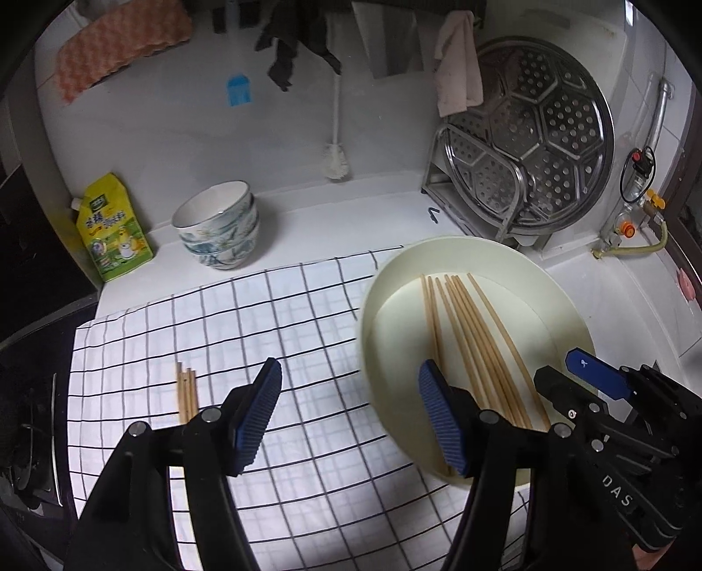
whether pixel [422, 506] is farther from the viewer than pixel [469, 252]
Reply YES or NO.
=> NO
Estimate how far from the lens pixel [451, 359] is. Measure in centimetres. Roughly is fine. Leave out the unit.
=> 28
Which is at a greater distance from the camera, pixel [304, 512] or pixel [152, 397]?
=> pixel [152, 397]
Pixel [574, 228] is further than pixel [196, 296] by how much in centimetres? Roughly is fine. Leave out the unit.
=> 5
Judging from the image, how far is pixel [451, 359] from pixel [469, 252] in centimetres? Roughly is fine. Leave out the unit.
=> 14
